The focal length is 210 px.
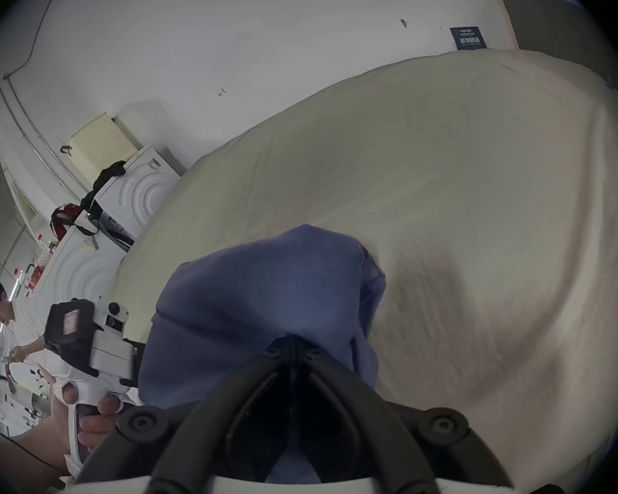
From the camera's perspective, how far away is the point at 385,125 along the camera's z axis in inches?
10.98

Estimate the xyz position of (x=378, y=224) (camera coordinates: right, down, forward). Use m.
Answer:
(0.061, -0.020, 0.178)

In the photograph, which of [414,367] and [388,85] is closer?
[414,367]

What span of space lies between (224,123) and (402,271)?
49.99 inches

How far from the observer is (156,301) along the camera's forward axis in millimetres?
298

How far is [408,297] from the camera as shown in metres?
0.128

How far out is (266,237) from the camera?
0.798 feet

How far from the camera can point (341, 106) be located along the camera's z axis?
0.438 metres

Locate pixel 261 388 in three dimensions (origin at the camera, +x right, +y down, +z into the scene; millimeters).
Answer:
(-16, 51, 64)

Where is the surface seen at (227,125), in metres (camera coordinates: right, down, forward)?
(-0.460, -0.709, 1.025)

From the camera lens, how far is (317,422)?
0.071 metres

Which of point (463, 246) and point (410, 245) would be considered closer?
point (463, 246)

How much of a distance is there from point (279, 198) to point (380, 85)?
1.502 feet

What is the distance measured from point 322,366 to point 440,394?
76 millimetres

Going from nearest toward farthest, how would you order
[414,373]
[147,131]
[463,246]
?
[414,373] → [463,246] → [147,131]

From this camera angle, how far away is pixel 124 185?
2.714ft

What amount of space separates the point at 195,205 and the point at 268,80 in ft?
2.567

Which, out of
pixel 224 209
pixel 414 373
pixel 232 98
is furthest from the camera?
pixel 232 98

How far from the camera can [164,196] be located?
1.067 meters

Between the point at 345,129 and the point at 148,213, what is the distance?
3.806ft

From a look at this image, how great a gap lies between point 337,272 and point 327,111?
1.636 feet

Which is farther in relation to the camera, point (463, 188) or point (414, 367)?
point (463, 188)

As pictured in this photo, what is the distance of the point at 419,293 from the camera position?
4.97 inches
